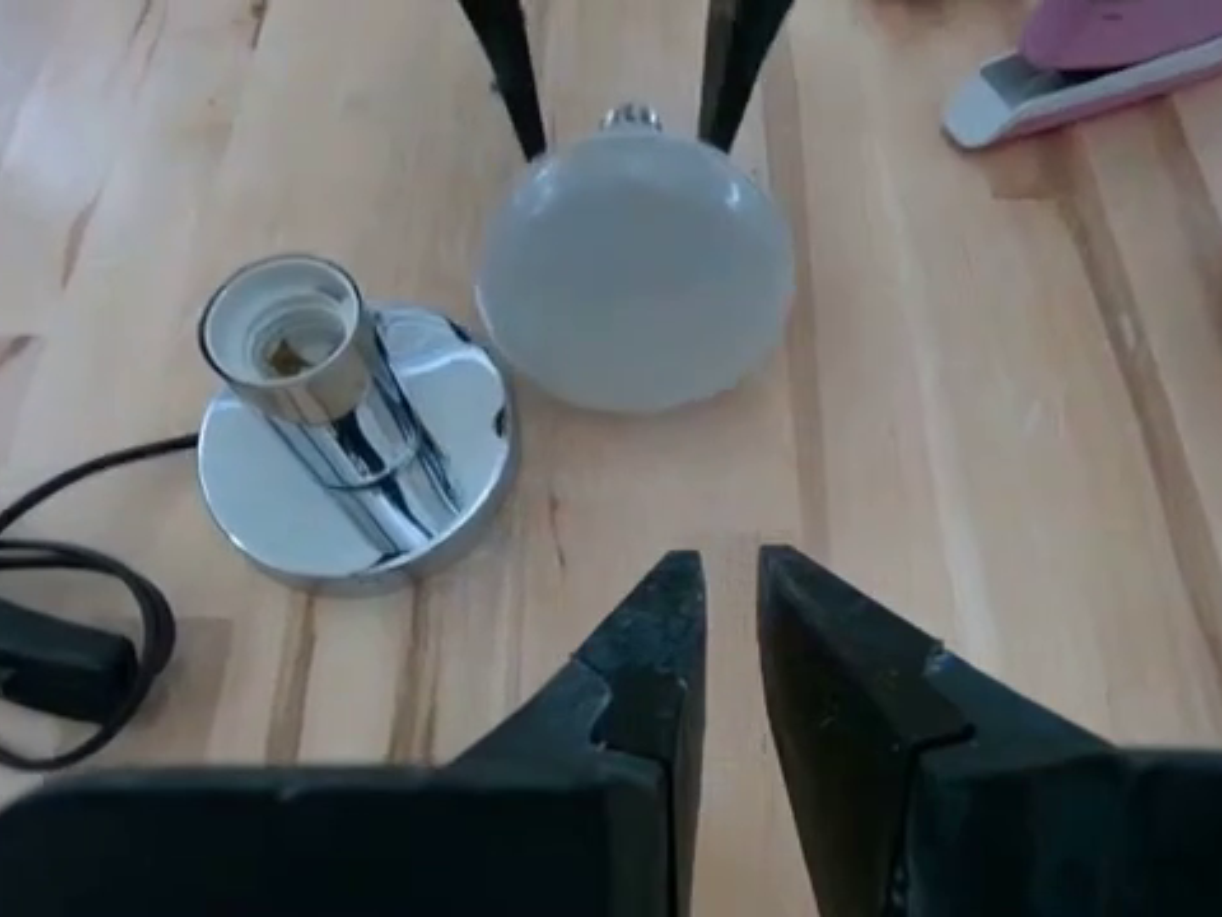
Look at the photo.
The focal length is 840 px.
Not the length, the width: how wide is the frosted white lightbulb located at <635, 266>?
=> 3.6 in
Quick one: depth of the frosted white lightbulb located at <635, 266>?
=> 9.3 in
